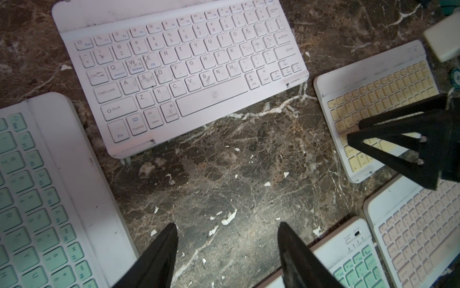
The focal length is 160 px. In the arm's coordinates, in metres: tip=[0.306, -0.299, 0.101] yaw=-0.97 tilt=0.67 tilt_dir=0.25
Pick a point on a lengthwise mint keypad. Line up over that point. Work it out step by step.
Lengthwise mint keypad: pixel (42, 255)
Going straight down, the gripper lands at: (206, 201)
Offset right in the picture: about -0.138 m
Offset up in the picture: about -0.033 m
Picture right, in the arm's axes = (cos(yaw), sin(yaw)) = (cos(-0.97), sin(-0.97)) = (0.565, -0.825)
Picture up, in the arm's axes = (-sin(yaw), cos(yaw)) = (0.825, 0.565)
Move = offset right * picture right + offset up * picture up = -0.138 * (0.565, -0.825) + (-0.033) * (0.825, 0.565) = (-0.105, 0.095) m
Target = tip + move = (0.306, -0.299) + (-0.105, 0.095) = (0.201, -0.204) m
Length of the move = sqrt((-0.105)^2 + 0.095^2) = 0.142 m
Lined up before moving (within 0.02 m)? 0.142 >= 0.02, so no
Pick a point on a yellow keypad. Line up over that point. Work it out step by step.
Yellow keypad: pixel (406, 86)
Going straight down, the gripper lands at: (206, 201)
Offset right in the picture: about 0.332 m
Offset up in the picture: about 0.158 m
Picture right, in the arm's axes = (cos(yaw), sin(yaw)) = (cos(-0.97), sin(-0.97)) = (0.565, -0.825)
Picture up, in the arm's axes = (-sin(yaw), cos(yaw)) = (0.825, 0.565)
Move = offset right * picture right + offset up * picture up = 0.332 * (0.565, -0.825) + 0.158 * (0.825, 0.565) = (0.318, -0.185) m
Target = tip + move = (0.306, -0.299) + (0.318, -0.185) = (0.624, -0.484) m
Length of the move = sqrt(0.318^2 + (-0.185)^2) = 0.368 m
Lined up before moving (within 0.02 m)? 0.368 >= 0.02, so no
